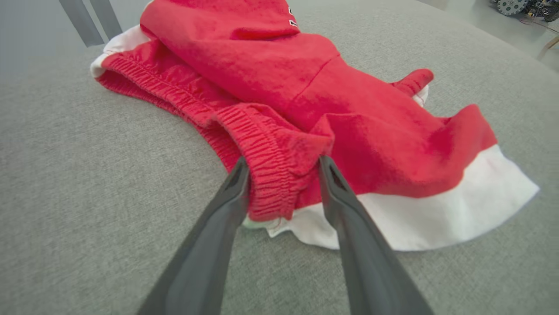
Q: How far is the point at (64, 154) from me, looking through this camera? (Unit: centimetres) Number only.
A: 13.4
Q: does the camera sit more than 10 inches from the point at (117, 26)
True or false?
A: true
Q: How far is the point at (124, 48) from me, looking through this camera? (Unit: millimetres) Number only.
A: 170
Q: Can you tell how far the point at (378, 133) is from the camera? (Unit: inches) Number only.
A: 4.3
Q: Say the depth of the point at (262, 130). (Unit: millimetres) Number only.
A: 108
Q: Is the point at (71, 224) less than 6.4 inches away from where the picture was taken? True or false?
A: true
